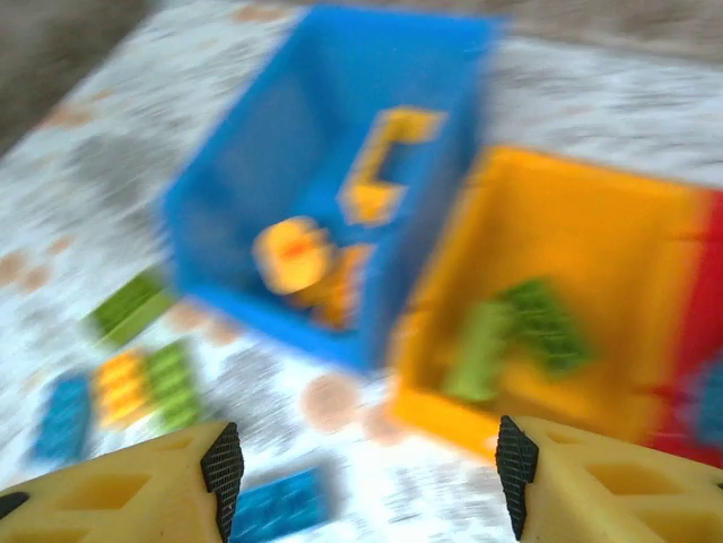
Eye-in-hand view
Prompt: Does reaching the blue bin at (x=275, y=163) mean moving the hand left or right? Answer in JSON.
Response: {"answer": "left"}

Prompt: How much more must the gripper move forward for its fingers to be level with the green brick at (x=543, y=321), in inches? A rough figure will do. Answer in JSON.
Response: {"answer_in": 7}

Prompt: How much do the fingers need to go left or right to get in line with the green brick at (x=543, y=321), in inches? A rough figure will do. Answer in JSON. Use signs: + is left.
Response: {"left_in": -4}

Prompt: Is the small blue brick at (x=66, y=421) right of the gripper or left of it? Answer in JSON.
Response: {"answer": "left"}

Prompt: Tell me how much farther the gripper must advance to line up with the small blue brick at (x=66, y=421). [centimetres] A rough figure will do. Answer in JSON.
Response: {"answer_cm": 17}

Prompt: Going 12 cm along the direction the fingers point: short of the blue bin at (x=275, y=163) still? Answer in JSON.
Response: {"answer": true}

